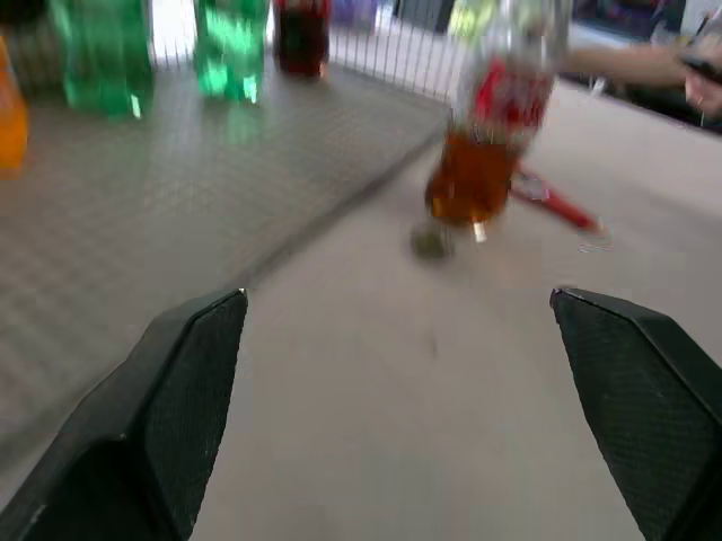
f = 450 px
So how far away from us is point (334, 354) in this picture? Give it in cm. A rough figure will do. Approximately 21 centimetres.
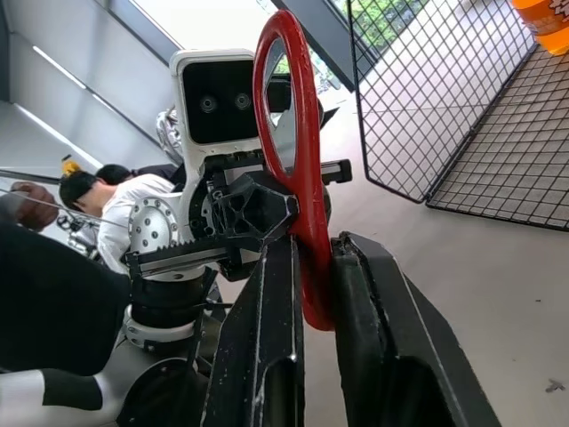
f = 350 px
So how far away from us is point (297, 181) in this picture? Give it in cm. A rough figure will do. Approximately 9 centimetres.
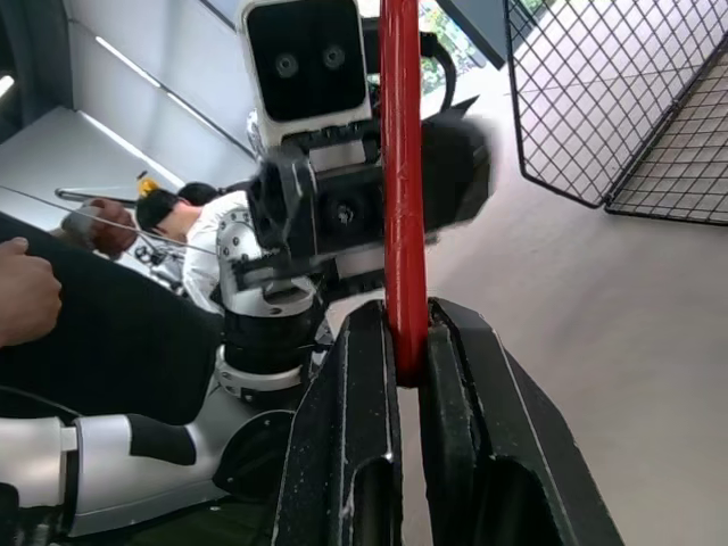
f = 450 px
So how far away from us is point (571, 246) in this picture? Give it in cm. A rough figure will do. Approximately 33 centimetres.
